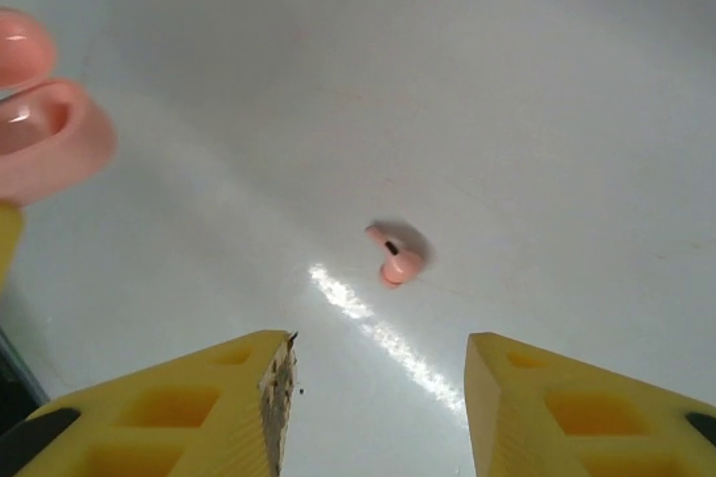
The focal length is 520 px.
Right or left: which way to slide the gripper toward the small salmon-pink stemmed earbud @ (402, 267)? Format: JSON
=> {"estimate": "right"}
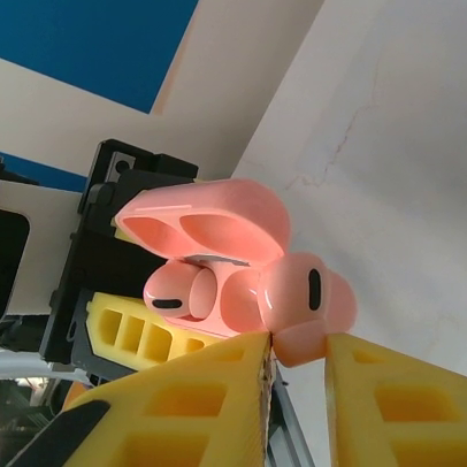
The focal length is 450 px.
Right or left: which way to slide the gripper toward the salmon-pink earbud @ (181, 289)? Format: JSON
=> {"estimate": "left"}
